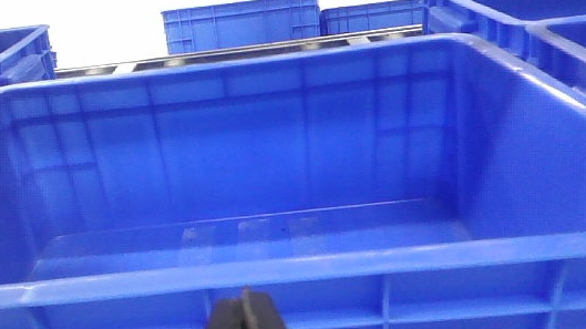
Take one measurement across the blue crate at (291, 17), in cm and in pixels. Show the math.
Physical span ≈ 42.7 cm
Opposite edges: (166, 33), (319, 14)
Span in pixels = √((319 − 166)² + (33 − 14)²) = 154 px
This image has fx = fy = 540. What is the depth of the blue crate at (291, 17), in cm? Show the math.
Depth = focal length × physical span ÷ span in pixels = 540 × 42.7 ÷ 154 = 149.7 cm
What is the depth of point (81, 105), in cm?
50.2
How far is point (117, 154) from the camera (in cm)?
52.2
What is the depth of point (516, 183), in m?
0.387
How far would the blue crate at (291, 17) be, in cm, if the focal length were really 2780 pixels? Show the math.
Depth = focal length × physical span ÷ span in pixels = 2780 × 42.7 ÷ 154 = 770.8 cm
